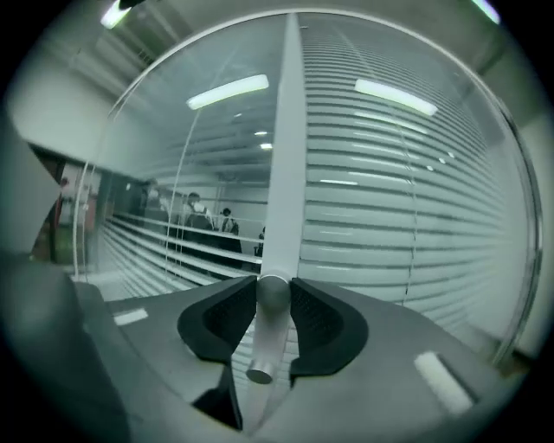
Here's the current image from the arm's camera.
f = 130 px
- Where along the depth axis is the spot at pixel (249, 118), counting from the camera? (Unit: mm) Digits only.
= 167
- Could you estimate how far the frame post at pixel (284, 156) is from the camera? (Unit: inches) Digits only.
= 5
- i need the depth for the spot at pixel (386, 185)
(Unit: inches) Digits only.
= 5
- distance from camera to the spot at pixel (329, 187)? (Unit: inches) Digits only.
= 5
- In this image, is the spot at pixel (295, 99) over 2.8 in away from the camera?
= Yes
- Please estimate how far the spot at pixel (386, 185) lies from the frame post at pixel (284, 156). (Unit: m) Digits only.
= 0.12
